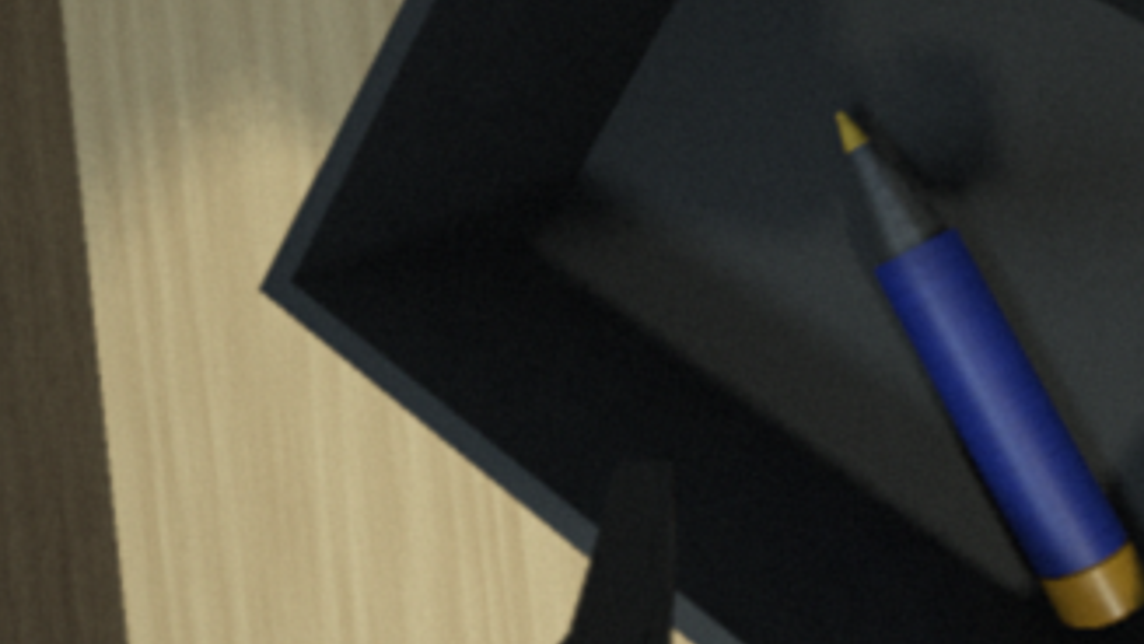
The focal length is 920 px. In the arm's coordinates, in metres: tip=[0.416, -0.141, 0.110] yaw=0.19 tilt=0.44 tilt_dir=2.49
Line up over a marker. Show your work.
Marker: at (995, 400)
Going straight down, the gripper lands at: (1010, 384)
Offset right in the picture ~ -0.003 m
Offset up in the picture ~ -0.003 m
Picture right, in the arm's axes = (cos(yaw), sin(yaw)) = (cos(0.19), sin(0.19)) = (0.982, 0.189)
Picture up, in the arm's axes = (-sin(yaw), cos(yaw)) = (-0.189, 0.982)
Move = offset right * picture right + offset up * picture up = -0.003 * (0.982, 0.189) + (-0.003) * (-0.189, 0.982) = (-0.002, -0.004) m
Target = tip + move = (0.416, -0.141) + (-0.002, -0.004) = (0.414, -0.145) m
Length of the move = sqrt((-0.002)**2 + (-0.004)**2) = 0.004 m
Lined up before moving (within 0.02 m)? 0.004 < 0.02, so yes
